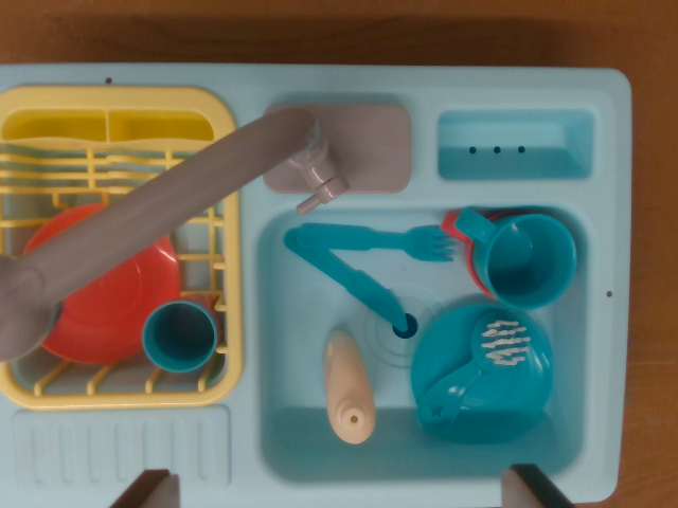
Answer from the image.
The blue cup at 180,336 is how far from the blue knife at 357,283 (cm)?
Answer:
12 cm
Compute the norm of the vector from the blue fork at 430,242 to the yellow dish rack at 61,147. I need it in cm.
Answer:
24 cm
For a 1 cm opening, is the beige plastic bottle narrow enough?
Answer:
No
